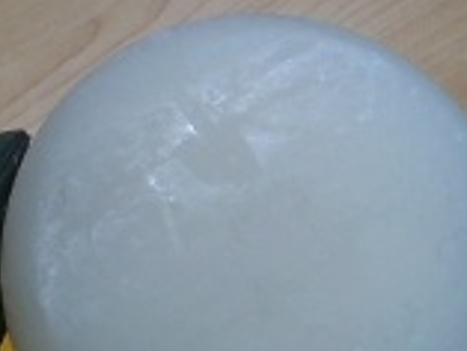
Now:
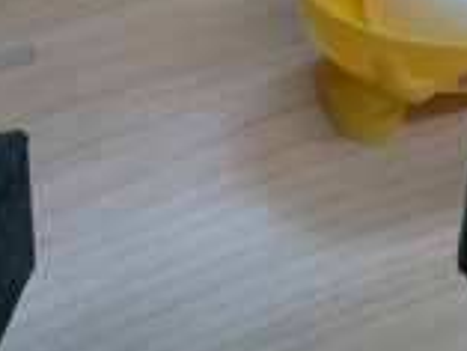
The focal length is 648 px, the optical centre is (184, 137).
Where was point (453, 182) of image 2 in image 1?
out of view
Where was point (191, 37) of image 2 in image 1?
out of view
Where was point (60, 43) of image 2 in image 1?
out of view
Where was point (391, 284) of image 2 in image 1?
out of view
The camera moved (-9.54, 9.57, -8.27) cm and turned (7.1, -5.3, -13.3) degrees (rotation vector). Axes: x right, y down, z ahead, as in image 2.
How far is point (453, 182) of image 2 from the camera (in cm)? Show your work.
In image 1: out of view, so can't triangulate
Estimated depth ≈ 22.8 cm
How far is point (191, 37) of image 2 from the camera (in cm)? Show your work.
In image 1: out of view, so can't triangulate
Estimated depth ≈ 25.5 cm
